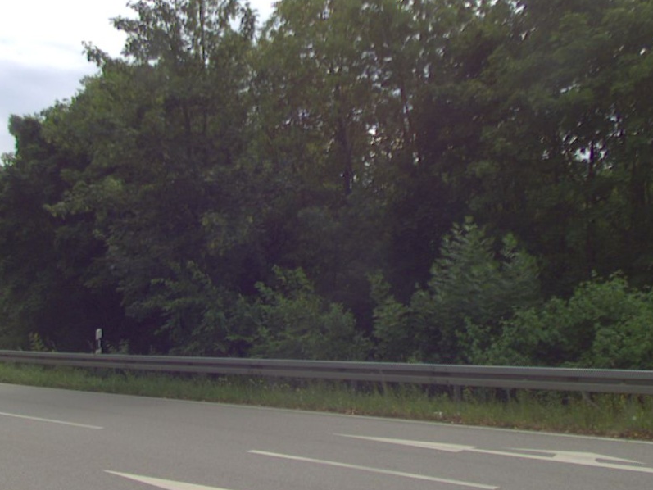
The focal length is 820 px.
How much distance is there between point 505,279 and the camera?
14495 mm

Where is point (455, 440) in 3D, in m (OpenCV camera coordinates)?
(1.56, 2.36, 10.29)

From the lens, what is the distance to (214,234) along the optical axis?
719 inches

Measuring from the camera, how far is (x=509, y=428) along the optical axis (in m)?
11.3

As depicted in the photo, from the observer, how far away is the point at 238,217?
18018mm

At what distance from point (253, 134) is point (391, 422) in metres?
10.4

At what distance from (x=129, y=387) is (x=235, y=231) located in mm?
3953

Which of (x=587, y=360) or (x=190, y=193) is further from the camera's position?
(x=190, y=193)

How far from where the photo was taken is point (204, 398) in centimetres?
1525

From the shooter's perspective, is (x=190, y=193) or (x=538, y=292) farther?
(x=190, y=193)

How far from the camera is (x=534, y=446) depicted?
981 centimetres

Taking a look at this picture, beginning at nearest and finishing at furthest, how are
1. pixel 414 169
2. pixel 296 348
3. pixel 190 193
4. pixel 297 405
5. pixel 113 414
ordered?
pixel 113 414 < pixel 297 405 < pixel 296 348 < pixel 190 193 < pixel 414 169

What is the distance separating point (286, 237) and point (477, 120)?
844 cm

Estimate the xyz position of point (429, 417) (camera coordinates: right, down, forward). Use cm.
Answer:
(149, 248, 1223)

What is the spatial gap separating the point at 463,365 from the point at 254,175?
7.29 meters

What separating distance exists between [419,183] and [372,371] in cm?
774

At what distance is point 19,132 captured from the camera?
30795 mm

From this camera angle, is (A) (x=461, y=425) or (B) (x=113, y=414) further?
(B) (x=113, y=414)

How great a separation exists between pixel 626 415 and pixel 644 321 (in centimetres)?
172

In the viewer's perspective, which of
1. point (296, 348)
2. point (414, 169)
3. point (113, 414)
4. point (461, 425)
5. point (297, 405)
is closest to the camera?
point (461, 425)

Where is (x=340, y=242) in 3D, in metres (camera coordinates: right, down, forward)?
(0.34, -0.04, 23.65)

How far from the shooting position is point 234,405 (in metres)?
14.7

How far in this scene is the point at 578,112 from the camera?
17.5m
